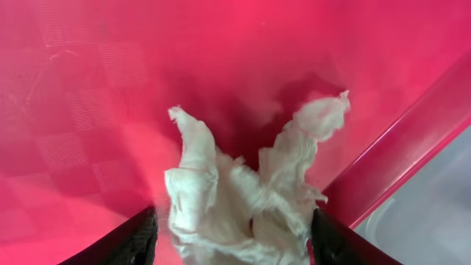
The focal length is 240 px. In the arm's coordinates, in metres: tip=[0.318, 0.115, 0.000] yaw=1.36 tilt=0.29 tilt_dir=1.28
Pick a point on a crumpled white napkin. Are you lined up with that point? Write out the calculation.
Crumpled white napkin: at (243, 202)
Where the gripper would land: (232, 219)
Gap right in the picture ≈ 0.002 m
Gap up in the picture ≈ 0.015 m
Picture right, in the arm's axes = (cos(yaw), sin(yaw)) = (cos(1.36), sin(1.36)) = (0.209, 0.978)
Picture up, in the arm's axes = (-sin(yaw), cos(yaw)) = (-0.978, 0.209)
Move = gap right × picture right + gap up × picture up = 0.002 × (0.209, 0.978) + 0.015 × (-0.978, 0.209) = (-0.014, 0.005) m
New position = tip + move = (0.318, 0.115) + (-0.014, 0.005) = (0.304, 0.120) m
Length of the move = √((-0.014)² + 0.005²) = 0.015 m
Lined up (within 0.02 m)? 0.015 < 0.02, so yes
